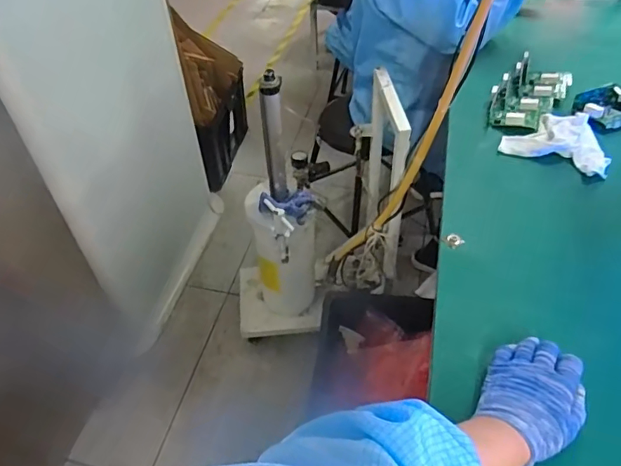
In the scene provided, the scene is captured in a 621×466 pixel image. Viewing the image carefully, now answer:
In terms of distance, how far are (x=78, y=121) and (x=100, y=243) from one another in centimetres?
37.5

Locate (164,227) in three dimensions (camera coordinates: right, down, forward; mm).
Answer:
(-524, -19, 1721)

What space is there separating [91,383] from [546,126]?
1.342 metres

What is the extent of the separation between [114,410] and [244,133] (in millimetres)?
1418

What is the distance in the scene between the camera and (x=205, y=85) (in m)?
1.902

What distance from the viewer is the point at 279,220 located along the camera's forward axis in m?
1.138

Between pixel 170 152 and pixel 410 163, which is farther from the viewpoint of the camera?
pixel 170 152

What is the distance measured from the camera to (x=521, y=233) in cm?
73.4

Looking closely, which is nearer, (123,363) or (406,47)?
(406,47)

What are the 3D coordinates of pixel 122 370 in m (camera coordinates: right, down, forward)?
(-0.564, 0.411, 1.433)

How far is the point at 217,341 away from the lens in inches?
61.82

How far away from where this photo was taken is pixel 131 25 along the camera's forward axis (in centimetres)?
134.3

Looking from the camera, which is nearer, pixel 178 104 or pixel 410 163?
pixel 410 163

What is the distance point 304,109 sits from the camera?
267.6 centimetres

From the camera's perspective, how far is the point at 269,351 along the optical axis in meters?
1.508

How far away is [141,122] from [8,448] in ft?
3.228

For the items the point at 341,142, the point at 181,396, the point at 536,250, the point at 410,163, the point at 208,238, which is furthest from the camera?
the point at 208,238

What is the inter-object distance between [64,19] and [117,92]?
285 mm

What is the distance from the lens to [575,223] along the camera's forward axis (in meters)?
0.744

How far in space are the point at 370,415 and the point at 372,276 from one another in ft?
3.828

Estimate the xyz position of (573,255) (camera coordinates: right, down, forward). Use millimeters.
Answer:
(374, 32, 711)

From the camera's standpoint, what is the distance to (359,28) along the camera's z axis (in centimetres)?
130.0

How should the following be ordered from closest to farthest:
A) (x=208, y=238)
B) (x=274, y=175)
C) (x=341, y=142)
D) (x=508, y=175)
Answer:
(x=508, y=175), (x=274, y=175), (x=341, y=142), (x=208, y=238)
